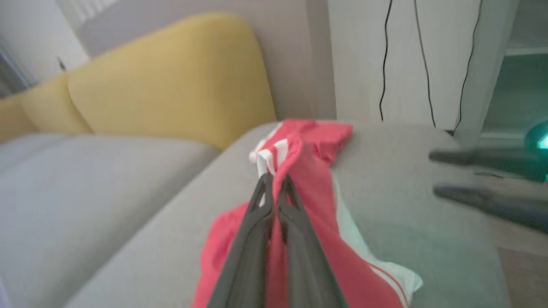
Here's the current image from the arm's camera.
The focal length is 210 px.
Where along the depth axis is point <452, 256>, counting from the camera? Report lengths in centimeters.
It's about 22.8 cm away.
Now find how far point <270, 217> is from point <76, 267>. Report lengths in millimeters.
Close to 508 mm.
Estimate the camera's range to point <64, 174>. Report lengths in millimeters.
Roughly 679 mm from the viewpoint.
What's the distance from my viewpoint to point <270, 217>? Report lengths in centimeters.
The camera is 8.2 cm from point <270, 217>.
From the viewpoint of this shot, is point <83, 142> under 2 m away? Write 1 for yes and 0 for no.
1
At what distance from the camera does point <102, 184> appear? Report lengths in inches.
I'd estimate 22.1 in.
